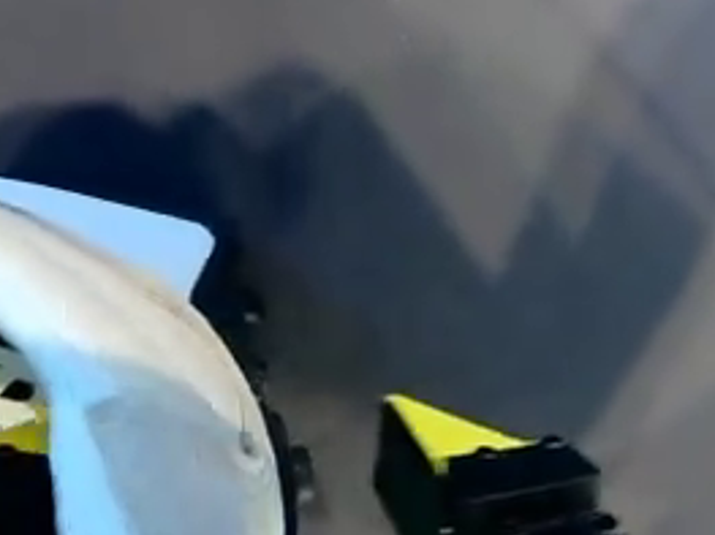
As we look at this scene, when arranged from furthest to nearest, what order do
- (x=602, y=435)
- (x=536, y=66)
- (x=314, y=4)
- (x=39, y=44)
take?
(x=602, y=435), (x=536, y=66), (x=314, y=4), (x=39, y=44)

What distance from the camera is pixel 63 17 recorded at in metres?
0.129

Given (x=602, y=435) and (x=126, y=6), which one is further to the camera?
(x=602, y=435)

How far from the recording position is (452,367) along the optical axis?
0.179 meters

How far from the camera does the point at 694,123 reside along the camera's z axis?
222 millimetres

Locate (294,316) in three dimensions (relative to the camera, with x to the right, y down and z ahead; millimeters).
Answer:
(-17, 14, 159)

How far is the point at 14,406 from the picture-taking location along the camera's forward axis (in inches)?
3.72

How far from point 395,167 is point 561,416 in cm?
11.2

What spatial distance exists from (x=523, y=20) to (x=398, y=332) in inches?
4.50

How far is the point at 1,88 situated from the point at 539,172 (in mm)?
169

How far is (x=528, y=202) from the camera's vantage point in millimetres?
186

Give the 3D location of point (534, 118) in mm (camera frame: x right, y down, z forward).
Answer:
(62, -49, 186)

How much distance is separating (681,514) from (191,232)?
0.892 feet

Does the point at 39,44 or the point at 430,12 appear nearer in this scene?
the point at 39,44

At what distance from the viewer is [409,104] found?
0.550 ft

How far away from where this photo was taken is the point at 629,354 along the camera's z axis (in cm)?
21.1

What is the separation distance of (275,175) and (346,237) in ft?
0.088

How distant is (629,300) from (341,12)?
0.151m

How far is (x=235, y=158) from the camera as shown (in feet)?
0.491

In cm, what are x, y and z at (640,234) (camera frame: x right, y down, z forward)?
(11.3, -0.9, 20.8)

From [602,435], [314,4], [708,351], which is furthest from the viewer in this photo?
[708,351]

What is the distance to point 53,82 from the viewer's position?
13.0 centimetres

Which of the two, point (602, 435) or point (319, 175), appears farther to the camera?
point (602, 435)
